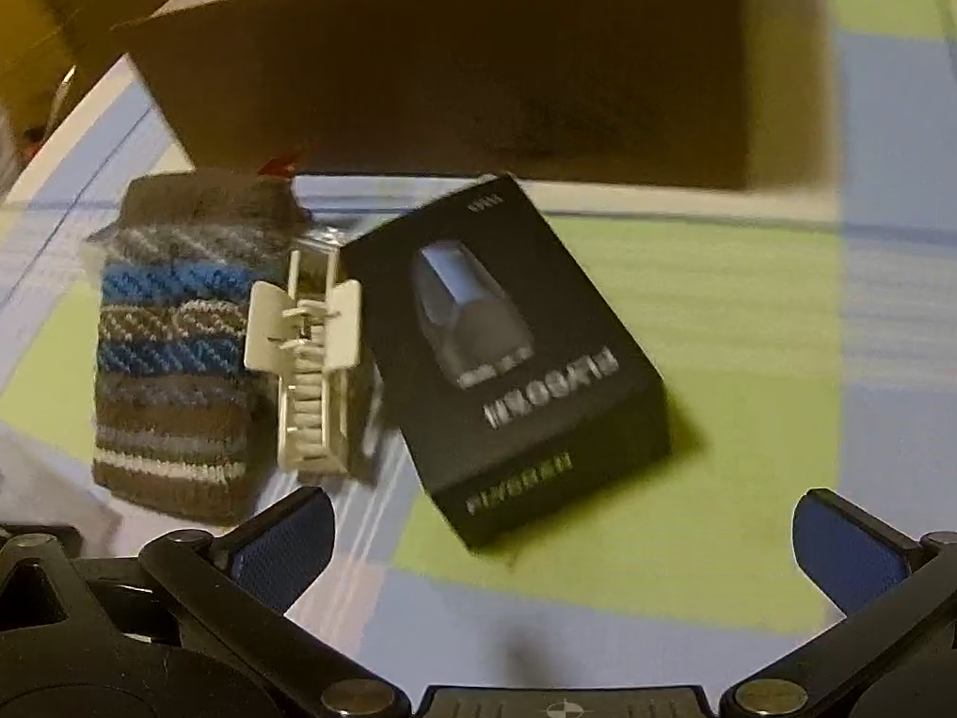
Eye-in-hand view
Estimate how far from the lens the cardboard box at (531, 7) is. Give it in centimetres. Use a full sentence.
Measured from the camera, the cardboard box at (531, 7) is 26 cm away.
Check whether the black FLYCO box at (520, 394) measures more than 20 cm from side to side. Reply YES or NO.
NO
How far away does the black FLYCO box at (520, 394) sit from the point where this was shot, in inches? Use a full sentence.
Relative to the camera, the black FLYCO box at (520, 394) sits at a depth of 8 in.
